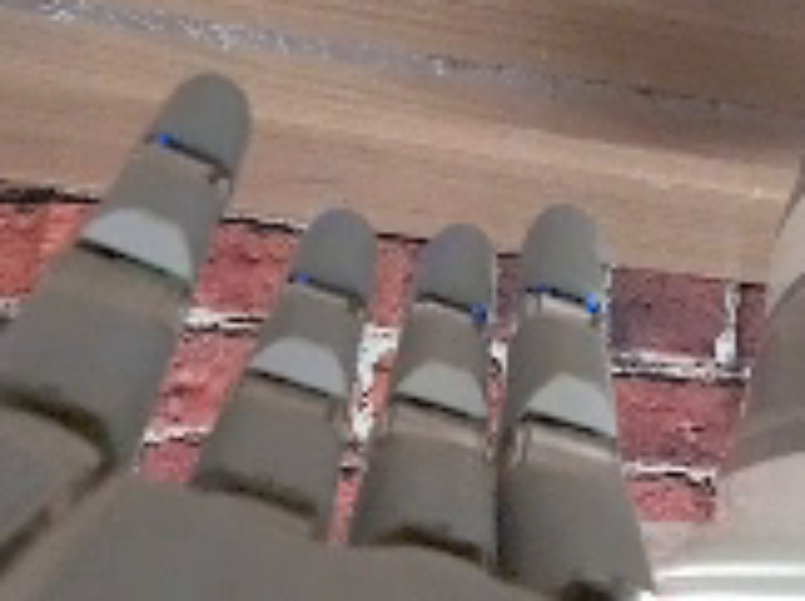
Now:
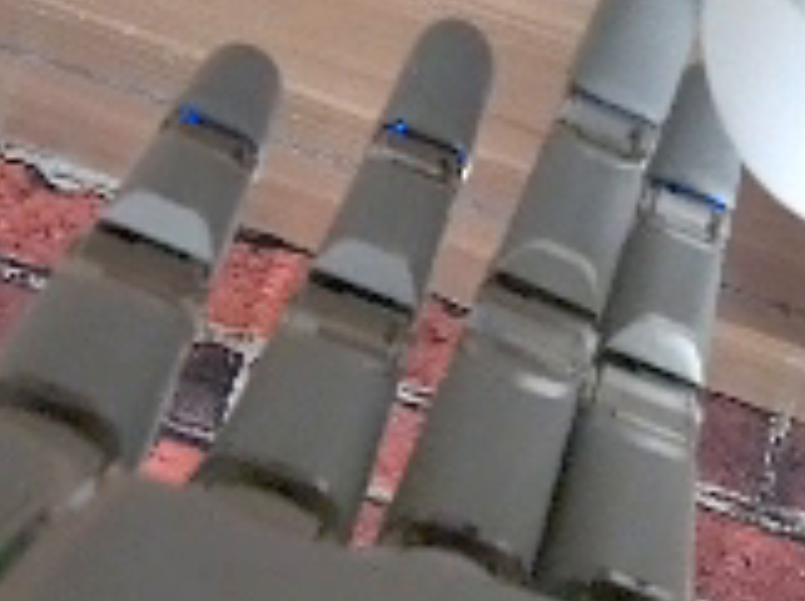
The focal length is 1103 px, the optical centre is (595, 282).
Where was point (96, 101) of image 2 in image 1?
out of view
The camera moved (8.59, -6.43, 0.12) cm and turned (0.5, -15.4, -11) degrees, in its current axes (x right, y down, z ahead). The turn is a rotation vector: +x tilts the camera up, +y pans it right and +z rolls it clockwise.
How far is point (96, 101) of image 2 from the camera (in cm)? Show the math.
Match in image 1: out of view, so can't triangulate
Depth ≈ 54.3 cm
